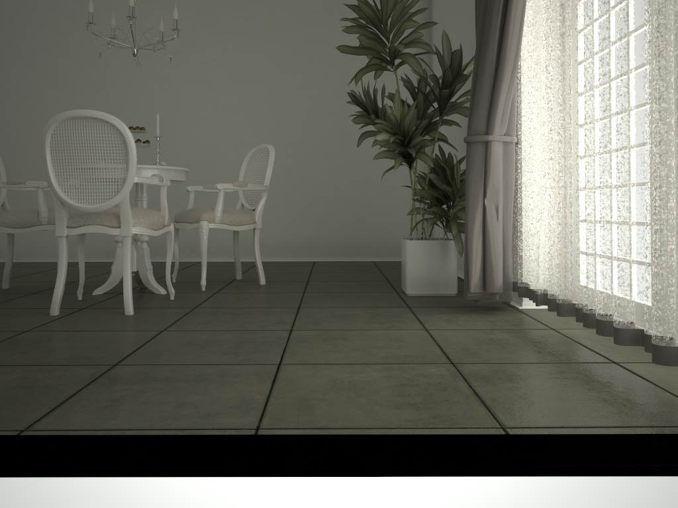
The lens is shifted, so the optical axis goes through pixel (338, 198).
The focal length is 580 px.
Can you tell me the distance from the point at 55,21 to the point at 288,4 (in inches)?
98.5

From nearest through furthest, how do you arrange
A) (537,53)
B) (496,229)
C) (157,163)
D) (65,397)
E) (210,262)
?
(65,397), (537,53), (496,229), (157,163), (210,262)

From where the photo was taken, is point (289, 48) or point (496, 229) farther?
point (289, 48)

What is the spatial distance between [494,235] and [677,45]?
59.9 inches

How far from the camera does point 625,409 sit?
161cm

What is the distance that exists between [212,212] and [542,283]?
2257mm

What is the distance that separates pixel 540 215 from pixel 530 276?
0.32 meters

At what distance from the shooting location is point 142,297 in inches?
145

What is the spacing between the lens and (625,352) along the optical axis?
7.38 feet

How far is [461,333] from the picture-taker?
8.50 feet

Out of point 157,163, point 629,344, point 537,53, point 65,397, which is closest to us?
point 65,397

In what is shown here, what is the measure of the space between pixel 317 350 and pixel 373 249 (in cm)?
399

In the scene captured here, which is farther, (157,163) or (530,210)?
(157,163)

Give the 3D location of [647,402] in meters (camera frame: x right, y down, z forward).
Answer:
(0.88, 0.58, 1.67)

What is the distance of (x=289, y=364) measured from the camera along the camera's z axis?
207 centimetres

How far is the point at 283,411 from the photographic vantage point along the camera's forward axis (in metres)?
1.60

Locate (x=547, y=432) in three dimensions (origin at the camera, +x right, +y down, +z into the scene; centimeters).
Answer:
(51, 58, 144)

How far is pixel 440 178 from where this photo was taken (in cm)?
393

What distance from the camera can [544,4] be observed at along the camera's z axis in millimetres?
2719

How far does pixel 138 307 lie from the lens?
10.8 feet

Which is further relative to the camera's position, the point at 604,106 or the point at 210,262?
the point at 210,262

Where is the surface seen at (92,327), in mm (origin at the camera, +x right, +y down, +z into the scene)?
(-1159, 604, 2748)

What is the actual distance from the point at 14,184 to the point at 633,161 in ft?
11.4
